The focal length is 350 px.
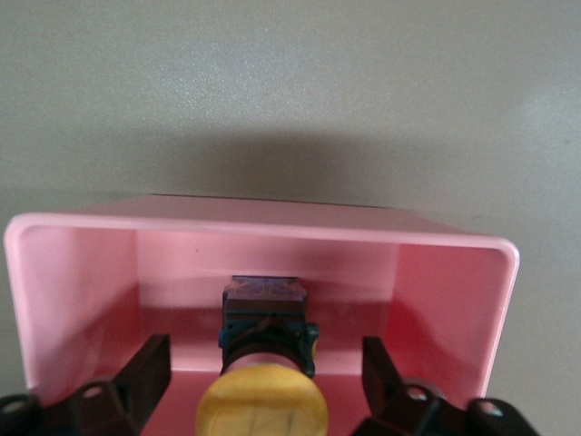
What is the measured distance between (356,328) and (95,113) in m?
0.16

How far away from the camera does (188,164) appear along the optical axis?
160mm

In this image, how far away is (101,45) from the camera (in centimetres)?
14.6

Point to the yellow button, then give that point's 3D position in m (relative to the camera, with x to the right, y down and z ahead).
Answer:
(262, 408), at (-0.008, 0.053, 0.098)

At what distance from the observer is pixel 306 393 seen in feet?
0.33

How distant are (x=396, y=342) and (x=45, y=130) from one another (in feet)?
0.63

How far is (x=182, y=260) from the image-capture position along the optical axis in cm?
16.9

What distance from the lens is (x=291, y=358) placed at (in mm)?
111

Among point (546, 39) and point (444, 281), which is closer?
point (444, 281)

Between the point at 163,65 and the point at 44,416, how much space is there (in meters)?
0.13

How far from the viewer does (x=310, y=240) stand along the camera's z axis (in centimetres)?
17.1

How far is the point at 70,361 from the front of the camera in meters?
0.12

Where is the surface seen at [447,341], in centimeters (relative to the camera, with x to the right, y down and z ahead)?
(6.0, 4.7, 13.5)

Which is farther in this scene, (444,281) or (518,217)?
(518,217)

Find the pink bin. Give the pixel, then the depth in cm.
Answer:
[272, 227], 10.0 cm

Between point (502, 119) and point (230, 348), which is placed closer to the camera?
point (230, 348)

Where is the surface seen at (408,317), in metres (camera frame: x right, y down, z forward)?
(0.055, 0.046, 0.165)

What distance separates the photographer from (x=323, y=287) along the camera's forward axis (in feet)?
0.59

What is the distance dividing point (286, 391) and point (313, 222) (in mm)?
50
